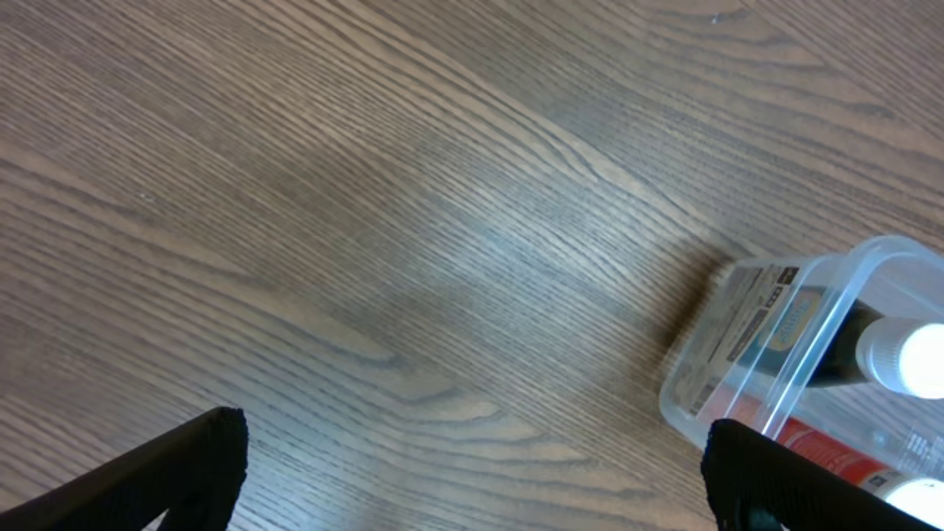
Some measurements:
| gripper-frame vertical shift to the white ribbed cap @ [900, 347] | down: 35 mm |
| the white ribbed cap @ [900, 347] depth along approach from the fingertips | 79 mm |
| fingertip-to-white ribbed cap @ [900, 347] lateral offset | right: 164 mm |
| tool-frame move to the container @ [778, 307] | right: 144 mm, down: 44 mm, forward: 123 mm |
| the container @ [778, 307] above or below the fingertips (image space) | above |
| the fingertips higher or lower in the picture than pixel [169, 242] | lower |
